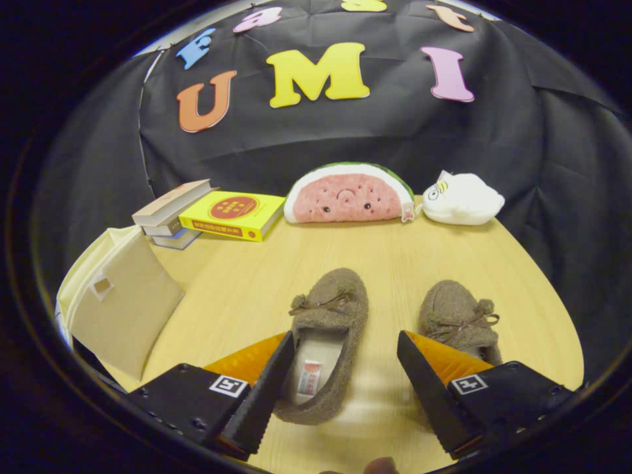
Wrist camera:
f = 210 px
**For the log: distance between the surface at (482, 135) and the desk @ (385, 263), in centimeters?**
68.0

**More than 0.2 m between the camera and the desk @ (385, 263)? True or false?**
True.

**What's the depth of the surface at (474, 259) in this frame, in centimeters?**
30.3

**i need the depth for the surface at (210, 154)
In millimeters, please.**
759

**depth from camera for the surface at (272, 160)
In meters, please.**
0.737

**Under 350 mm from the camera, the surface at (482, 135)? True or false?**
False.

